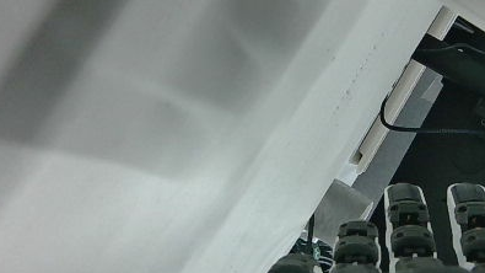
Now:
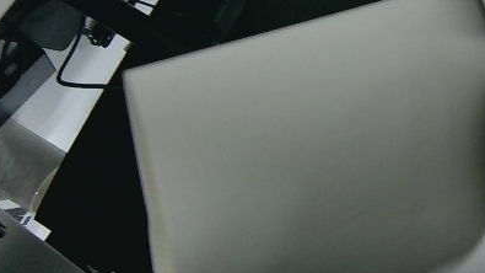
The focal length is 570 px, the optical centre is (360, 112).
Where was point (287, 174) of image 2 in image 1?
out of view
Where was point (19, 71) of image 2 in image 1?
hidden
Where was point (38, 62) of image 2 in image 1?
hidden
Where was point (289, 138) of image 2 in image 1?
out of view
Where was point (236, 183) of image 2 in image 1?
out of view
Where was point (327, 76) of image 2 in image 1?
out of view
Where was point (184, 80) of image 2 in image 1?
out of view
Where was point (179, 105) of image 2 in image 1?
out of view
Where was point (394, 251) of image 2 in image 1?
out of view
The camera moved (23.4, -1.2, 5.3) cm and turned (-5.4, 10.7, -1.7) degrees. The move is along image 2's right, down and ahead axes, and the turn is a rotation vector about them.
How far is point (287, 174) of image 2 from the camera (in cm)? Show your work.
In image 1: out of view, so can't triangulate
Depth ≈ 11.4 cm
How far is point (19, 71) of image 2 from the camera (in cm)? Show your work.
In image 1: hidden, so can't triangulate
Depth ≈ 62.7 cm
